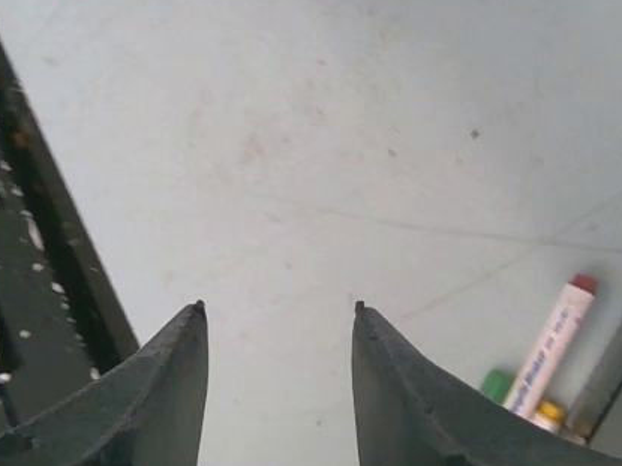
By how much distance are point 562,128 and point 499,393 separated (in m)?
0.128

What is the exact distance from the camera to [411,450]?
0.081m

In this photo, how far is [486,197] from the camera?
31.5cm

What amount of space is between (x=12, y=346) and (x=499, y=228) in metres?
0.273

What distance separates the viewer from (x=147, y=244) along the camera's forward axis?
13.81 inches

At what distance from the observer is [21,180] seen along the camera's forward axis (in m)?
0.375

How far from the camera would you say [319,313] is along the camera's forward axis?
328mm

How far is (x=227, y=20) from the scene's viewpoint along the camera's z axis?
35.1 centimetres

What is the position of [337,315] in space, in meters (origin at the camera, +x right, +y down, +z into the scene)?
(0.013, 0.041, 0.326)

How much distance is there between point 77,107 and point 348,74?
0.516 ft

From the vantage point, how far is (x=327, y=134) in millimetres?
334

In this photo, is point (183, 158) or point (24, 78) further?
point (24, 78)

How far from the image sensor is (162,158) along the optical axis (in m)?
0.353

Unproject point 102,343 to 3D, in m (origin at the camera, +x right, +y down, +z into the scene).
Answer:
(-0.116, 0.062, 0.355)

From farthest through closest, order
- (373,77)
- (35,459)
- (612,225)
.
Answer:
(373,77), (612,225), (35,459)

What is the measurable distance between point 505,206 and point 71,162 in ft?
0.781

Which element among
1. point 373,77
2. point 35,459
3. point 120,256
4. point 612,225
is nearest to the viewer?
point 35,459

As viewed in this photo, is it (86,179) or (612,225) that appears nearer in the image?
(612,225)

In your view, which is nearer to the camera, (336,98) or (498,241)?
(498,241)

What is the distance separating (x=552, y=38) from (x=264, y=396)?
0.226 meters

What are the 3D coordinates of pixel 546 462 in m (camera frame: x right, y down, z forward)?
(0.024, 0.024, 0.067)

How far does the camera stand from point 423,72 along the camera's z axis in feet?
1.071

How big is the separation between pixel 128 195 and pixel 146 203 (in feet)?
0.039
